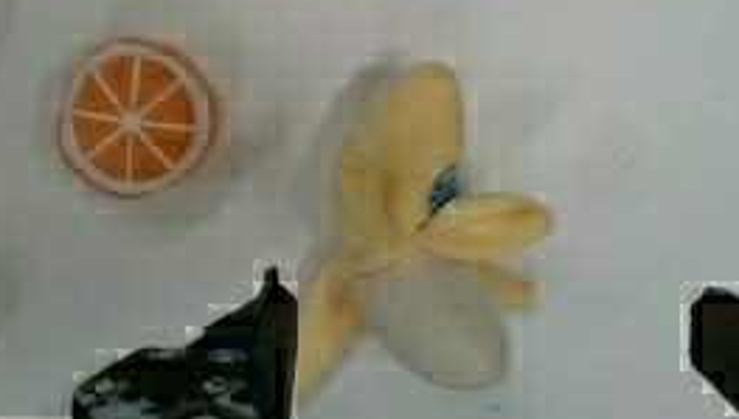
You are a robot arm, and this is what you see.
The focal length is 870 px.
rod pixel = Not in view
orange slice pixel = (136, 116)
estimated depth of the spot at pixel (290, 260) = 31.8 cm
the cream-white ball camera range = Cream-white ball not found
